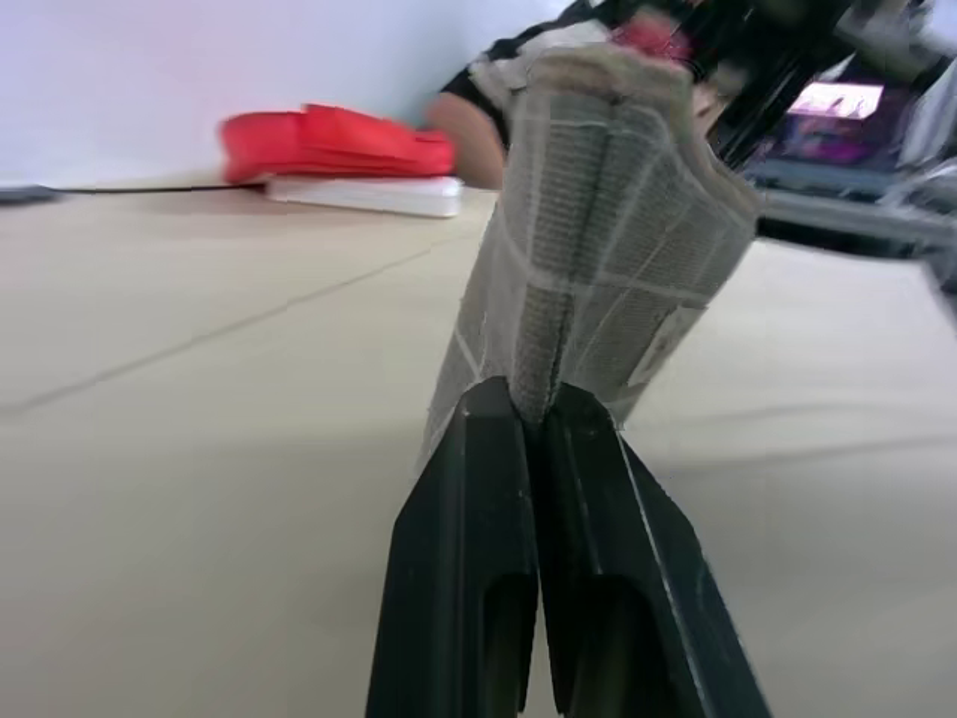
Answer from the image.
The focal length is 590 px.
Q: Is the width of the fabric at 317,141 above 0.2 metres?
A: no
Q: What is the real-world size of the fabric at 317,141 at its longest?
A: roughly 0.238 metres
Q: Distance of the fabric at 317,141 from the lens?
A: roughly 0.566 metres
